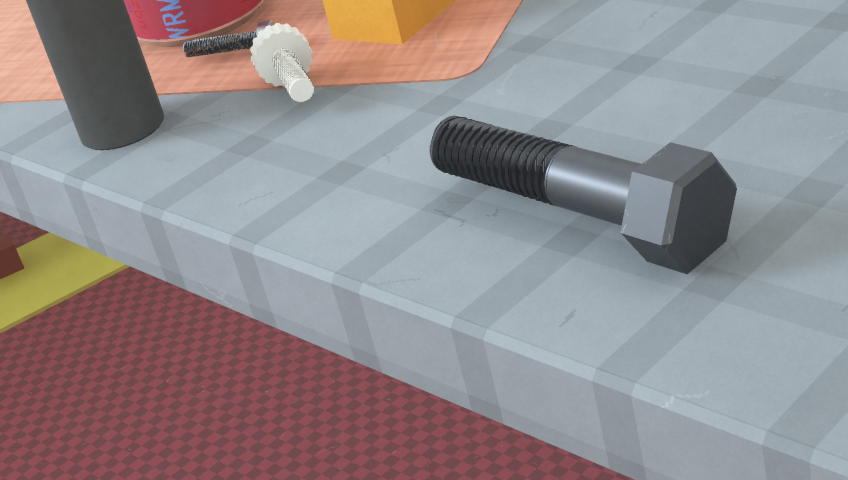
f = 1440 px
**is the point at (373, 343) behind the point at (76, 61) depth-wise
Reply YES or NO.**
NO

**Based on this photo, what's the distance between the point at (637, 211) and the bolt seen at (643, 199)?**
3 millimetres

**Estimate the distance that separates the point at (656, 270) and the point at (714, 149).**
56 millimetres

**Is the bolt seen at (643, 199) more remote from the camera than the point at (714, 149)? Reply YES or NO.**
NO

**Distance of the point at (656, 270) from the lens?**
336 millimetres

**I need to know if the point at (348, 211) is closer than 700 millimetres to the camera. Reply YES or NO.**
YES

